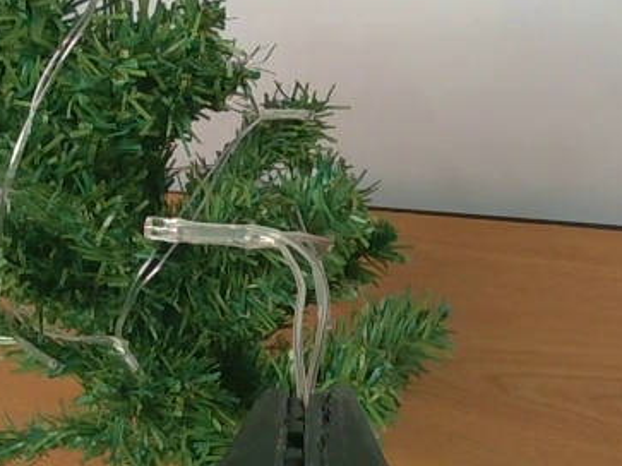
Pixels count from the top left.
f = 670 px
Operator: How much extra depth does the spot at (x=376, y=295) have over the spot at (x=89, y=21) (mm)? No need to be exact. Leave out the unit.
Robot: 389
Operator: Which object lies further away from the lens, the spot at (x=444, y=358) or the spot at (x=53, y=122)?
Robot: spot at (x=444, y=358)
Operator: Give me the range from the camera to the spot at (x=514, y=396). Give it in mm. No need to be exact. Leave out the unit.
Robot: 496
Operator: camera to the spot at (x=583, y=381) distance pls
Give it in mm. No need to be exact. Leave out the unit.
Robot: 493
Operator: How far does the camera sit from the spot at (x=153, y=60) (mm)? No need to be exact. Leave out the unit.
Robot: 230
